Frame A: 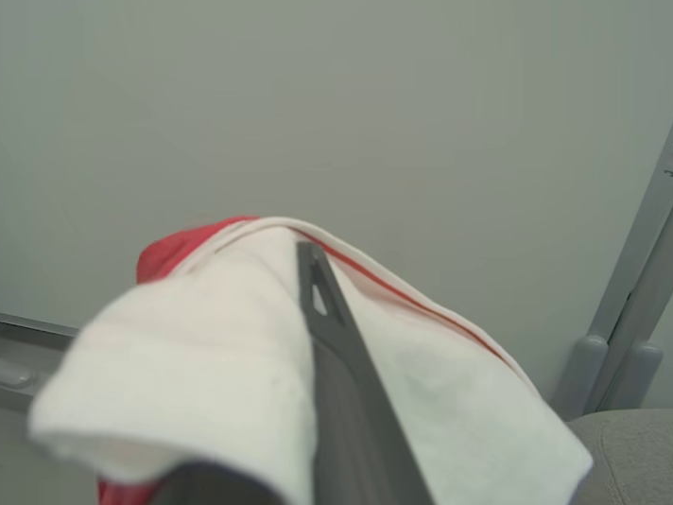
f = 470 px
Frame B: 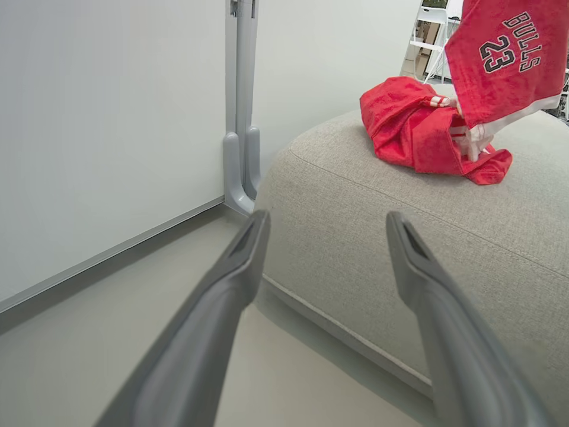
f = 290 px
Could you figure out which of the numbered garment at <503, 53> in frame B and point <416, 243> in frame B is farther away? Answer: the numbered garment at <503, 53> in frame B
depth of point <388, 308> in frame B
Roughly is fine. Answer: 354 mm
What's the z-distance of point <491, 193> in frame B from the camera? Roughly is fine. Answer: 316 mm
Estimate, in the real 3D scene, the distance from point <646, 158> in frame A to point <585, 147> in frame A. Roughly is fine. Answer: 68 mm
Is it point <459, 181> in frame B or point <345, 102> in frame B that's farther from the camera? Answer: point <345, 102> in frame B
